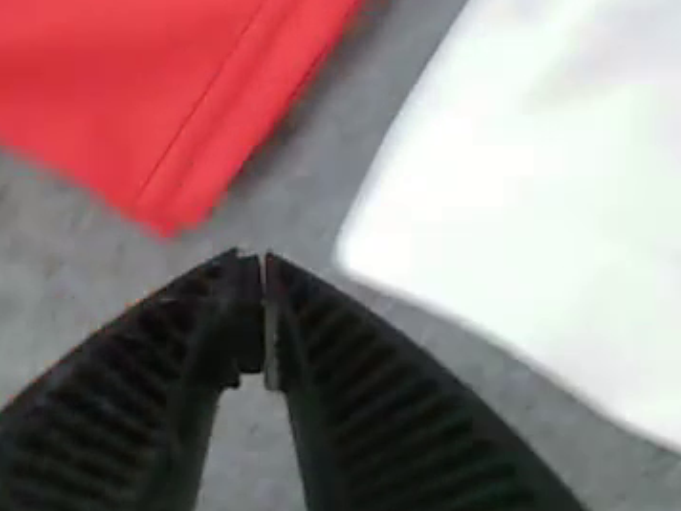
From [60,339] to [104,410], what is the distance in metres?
0.17

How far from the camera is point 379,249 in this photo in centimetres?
22.2

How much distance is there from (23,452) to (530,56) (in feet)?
0.50

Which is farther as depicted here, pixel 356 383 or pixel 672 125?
pixel 672 125

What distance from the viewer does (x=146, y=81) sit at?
0.21m

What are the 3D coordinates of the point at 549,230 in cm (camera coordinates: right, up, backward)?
(5.3, 0.7, -22.5)

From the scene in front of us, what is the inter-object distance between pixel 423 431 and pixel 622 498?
0.716ft

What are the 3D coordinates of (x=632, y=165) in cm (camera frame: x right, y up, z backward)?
(7.3, 2.3, -22.1)

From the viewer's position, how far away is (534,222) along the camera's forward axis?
0.732 ft

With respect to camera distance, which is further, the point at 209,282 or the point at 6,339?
the point at 6,339

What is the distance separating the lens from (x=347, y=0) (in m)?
0.20

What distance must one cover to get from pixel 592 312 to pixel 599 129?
50mm

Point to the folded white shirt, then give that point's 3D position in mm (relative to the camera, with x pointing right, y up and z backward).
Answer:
(664,159), at (81, 24, -221)

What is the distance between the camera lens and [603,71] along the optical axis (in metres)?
0.21

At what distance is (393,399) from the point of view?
10.5 centimetres

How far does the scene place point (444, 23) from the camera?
218mm

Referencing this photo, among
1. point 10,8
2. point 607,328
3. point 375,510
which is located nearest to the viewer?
point 375,510

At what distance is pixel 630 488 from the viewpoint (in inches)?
11.49
